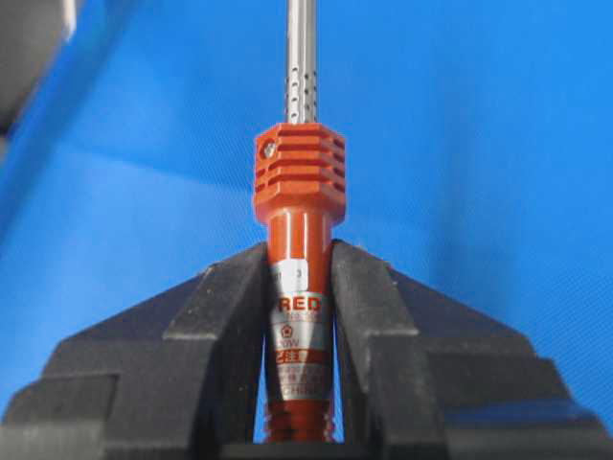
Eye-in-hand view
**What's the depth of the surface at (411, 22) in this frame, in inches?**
10.0

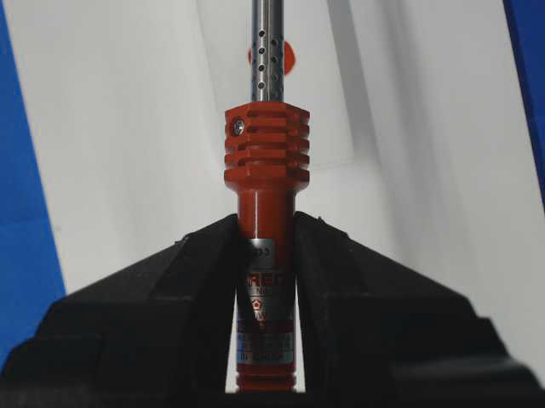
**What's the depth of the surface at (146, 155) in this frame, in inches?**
9.8

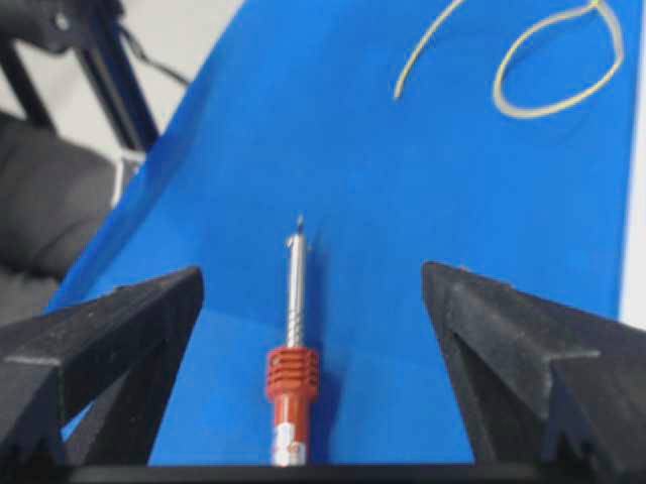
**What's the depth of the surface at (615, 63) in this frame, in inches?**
16.7

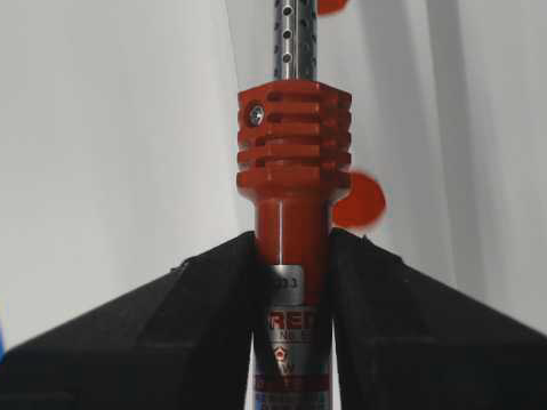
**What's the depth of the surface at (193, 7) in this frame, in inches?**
8.7

